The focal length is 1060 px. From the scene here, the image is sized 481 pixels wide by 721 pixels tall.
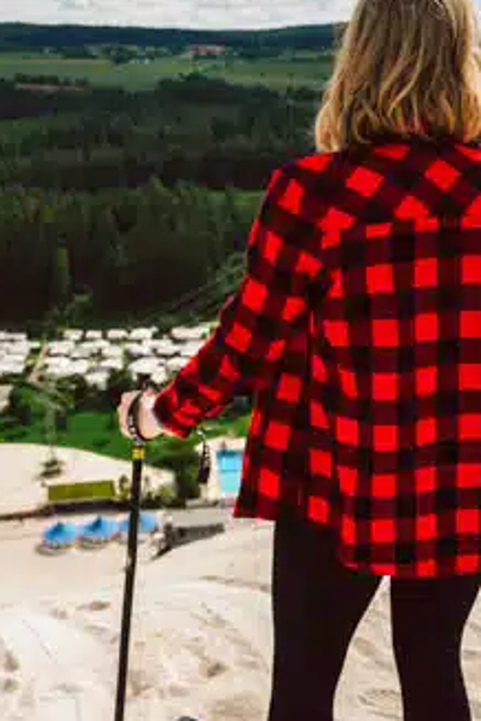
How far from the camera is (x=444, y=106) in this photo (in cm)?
216

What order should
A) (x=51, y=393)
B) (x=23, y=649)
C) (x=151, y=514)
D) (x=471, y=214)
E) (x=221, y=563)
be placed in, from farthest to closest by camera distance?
(x=51, y=393)
(x=151, y=514)
(x=221, y=563)
(x=23, y=649)
(x=471, y=214)

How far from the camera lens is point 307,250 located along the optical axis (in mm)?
2156

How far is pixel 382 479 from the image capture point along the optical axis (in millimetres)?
2191

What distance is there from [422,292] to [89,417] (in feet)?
171

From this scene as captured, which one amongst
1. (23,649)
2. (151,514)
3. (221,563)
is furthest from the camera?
(151,514)

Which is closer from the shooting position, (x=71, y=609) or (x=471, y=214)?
(x=471, y=214)

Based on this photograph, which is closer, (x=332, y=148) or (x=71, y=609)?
(x=332, y=148)

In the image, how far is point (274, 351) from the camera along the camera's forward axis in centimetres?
229

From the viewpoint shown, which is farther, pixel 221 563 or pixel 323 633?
pixel 221 563

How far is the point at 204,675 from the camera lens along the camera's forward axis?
4442mm

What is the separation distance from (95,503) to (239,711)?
3678 centimetres

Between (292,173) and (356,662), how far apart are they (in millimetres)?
3023

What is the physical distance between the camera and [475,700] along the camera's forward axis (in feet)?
13.7

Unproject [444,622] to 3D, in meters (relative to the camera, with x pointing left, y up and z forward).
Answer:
(-0.45, -0.58, 2.37)

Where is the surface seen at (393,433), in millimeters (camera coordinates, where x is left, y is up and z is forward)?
(-312, -149, 2175)

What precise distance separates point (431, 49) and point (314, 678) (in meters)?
1.37

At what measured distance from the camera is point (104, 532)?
35554 mm

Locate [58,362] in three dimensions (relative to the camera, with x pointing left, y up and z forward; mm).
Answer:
(11272, -142, 65207)

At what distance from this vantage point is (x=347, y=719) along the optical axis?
161 inches

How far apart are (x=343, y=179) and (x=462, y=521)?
30.0 inches

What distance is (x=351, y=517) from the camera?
2.20m

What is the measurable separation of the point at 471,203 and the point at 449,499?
613 millimetres
